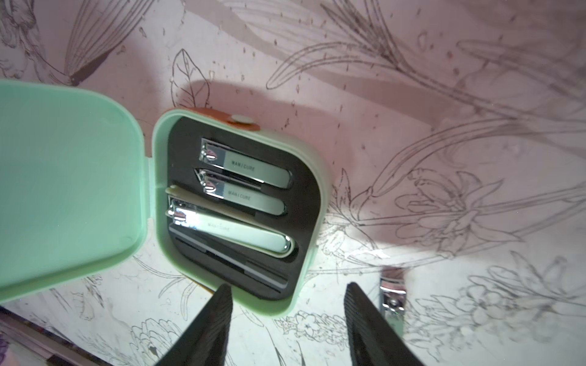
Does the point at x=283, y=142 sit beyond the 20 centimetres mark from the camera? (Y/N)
N
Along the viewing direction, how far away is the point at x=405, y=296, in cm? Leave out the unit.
11.6
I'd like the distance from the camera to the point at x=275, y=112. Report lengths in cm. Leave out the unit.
11.2
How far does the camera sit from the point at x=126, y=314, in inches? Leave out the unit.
9.2
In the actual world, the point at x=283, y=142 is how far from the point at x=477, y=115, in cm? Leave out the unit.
8.2
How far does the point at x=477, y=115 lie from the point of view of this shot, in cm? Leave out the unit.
8.4
